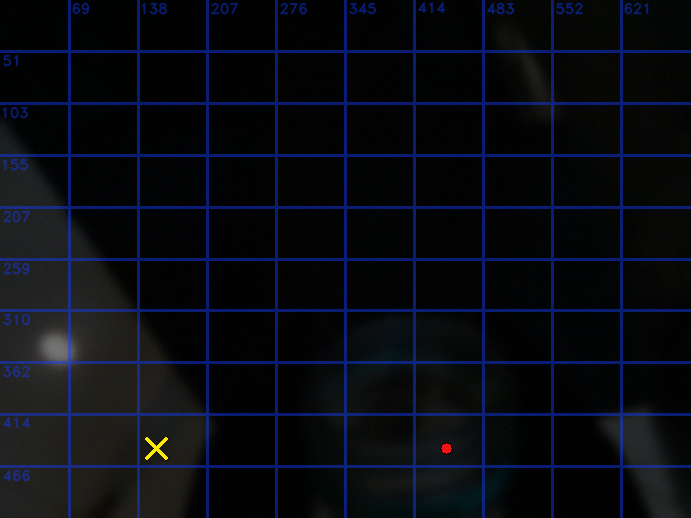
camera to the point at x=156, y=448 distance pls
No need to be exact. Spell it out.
Eighty-six centimetres

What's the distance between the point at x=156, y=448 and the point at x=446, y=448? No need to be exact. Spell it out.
Eighty-eight centimetres

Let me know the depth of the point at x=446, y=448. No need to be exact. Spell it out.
Eight centimetres

